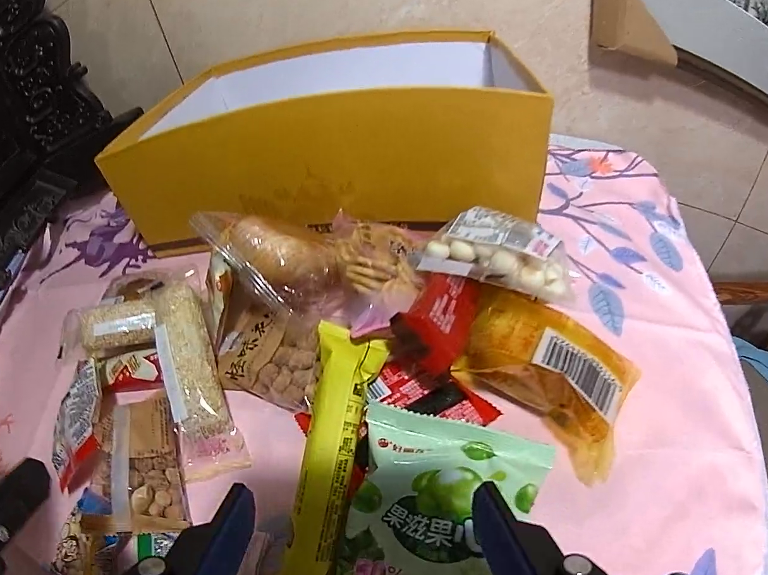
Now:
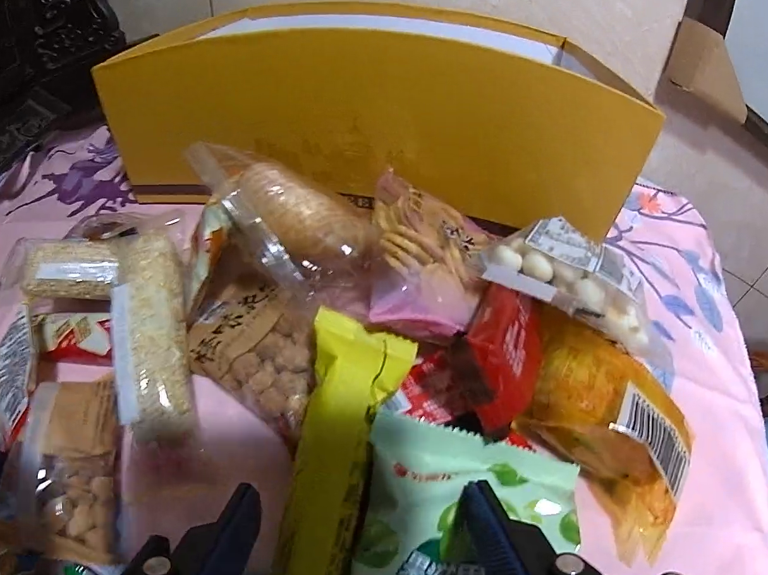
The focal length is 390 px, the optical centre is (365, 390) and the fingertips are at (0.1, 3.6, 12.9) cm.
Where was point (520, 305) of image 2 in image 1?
[451, 283]
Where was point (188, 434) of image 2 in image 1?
[224, 423]
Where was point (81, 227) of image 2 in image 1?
[115, 287]
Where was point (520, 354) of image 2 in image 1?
[449, 318]
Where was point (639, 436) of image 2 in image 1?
[554, 367]
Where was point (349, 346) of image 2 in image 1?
[340, 343]
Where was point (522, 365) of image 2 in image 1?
[451, 325]
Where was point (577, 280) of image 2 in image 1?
[493, 254]
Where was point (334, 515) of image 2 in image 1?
[333, 458]
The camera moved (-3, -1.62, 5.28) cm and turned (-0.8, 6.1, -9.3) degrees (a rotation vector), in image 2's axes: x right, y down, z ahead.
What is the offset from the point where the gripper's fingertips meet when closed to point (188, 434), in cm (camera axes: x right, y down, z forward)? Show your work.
In image 1: (224, 423)
Lens distortion: small
Without the rotation = (224, 423) rotated by (0.8, -6.1, 9.3) degrees = (172, 391)
Parallax in y = 391 - 434 = -43 px
Pixels from centre = 391 - 390 = 1 px
Depth = (focal length * move down - pixels from centre * move ahead) / parallax = (390 * (-1.62) - 1 * 5.28) / (-43) = (-631.8 - 5.28) / (-43) = -637.08 / (-43) = 14.8 cm
Right of the camera ≈ -7.3 cm
Down from the camera ≈ 1.8 cm
Offset = (right, down, depth) - fingertips = (-7.3, 1.8, 14.8) - (0.1, 3.6, 12.9) = (-7.4, -1.8, 1.9) cm
If I closed now, would that point be between the fingertips? no
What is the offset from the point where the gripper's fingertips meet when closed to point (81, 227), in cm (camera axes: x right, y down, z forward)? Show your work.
In image 1: (115, 287)
Lens distortion: too large to triangulate
Depth by eye ≈ 18.8 cm
Right of the camera ≈ -18.6 cm
Down from the camera ≈ -10.7 cm
Offset = (right, down, depth) - fingertips = (-18.6, -10.7, 18.8) - (0.1, 3.6, 12.9) = (-18.7, -14.3, 5.9) cm
If I closed now, would that point be between the fingertips? no
